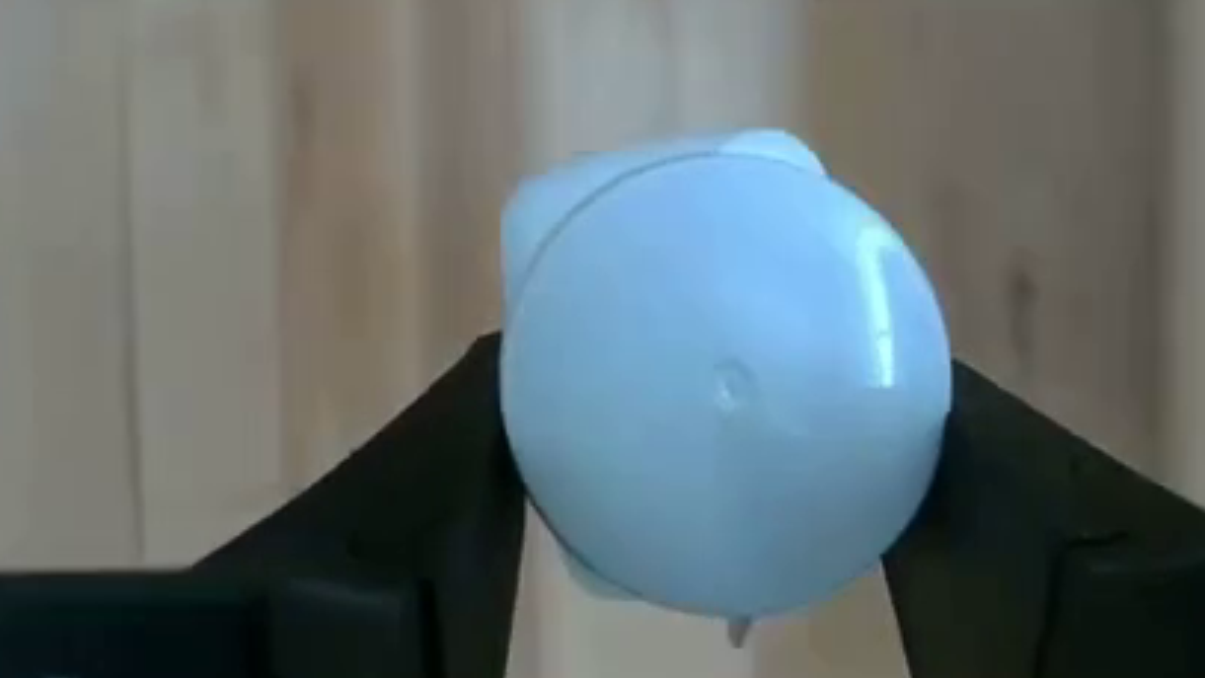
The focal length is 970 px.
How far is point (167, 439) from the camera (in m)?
0.300
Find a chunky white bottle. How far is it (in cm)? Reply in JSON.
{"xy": [726, 362], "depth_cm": 8.6}
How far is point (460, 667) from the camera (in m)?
0.080
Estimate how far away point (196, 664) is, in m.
0.038
